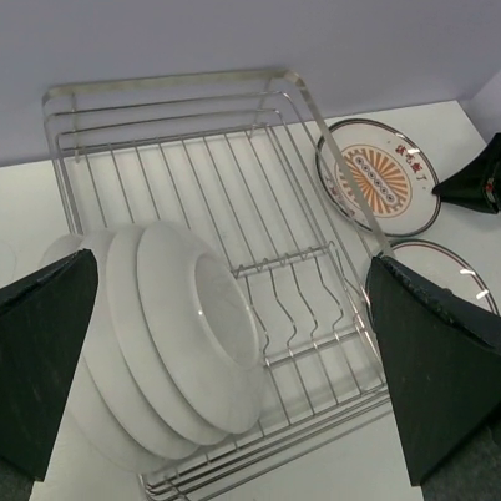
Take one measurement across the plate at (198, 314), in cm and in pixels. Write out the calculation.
Actual size: about 18.5 cm
Edge pixels: (152, 225), (252, 425)
Size in the image = sqrt((252 - 152)^2 + (425 - 225)^2) = 224 px
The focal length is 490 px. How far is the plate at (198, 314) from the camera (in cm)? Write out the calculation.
Distance = focal length * actual size / size in the image = 490 * 18.5 / 224 = 40.5 cm
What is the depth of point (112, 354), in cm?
32.5
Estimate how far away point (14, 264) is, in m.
0.496
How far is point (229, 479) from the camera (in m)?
0.465
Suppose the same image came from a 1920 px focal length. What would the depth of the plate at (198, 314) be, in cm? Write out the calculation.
Distance = focal length * actual size / size in the image = 1920 * 18.5 / 224 = 158.6 cm
